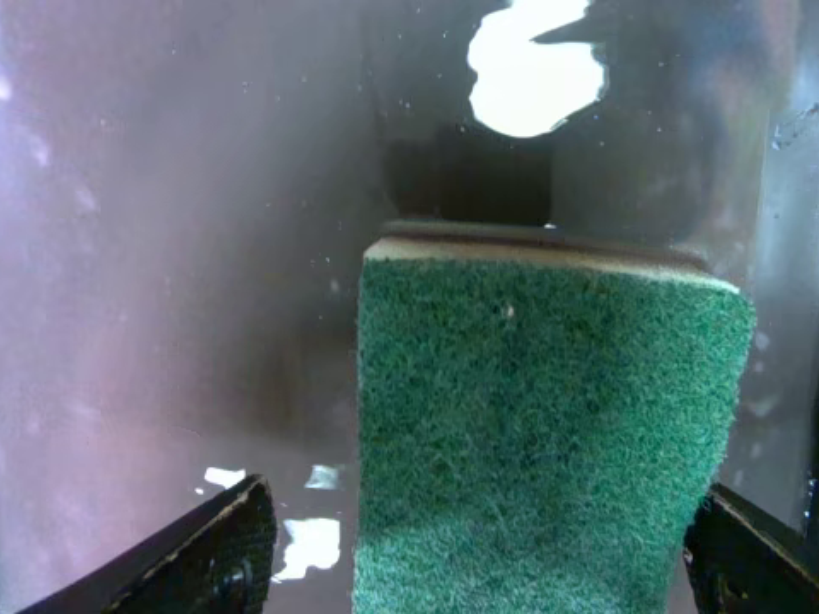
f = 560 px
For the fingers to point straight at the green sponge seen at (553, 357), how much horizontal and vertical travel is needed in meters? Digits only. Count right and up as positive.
[+0.010, +0.034]
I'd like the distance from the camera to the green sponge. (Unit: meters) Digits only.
0.074
